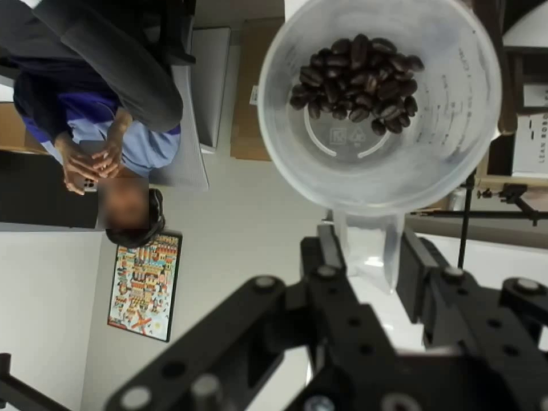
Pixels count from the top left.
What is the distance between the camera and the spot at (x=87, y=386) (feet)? 10.2
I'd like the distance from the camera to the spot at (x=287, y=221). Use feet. 8.1
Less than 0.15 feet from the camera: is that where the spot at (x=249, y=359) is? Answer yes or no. no
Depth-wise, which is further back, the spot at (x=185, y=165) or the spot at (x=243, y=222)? spot at (x=243, y=222)
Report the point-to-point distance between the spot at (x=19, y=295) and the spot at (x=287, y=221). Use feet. 5.4
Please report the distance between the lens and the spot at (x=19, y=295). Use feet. 8.2
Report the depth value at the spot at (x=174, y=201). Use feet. 9.0
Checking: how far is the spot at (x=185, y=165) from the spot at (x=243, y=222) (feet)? 2.6
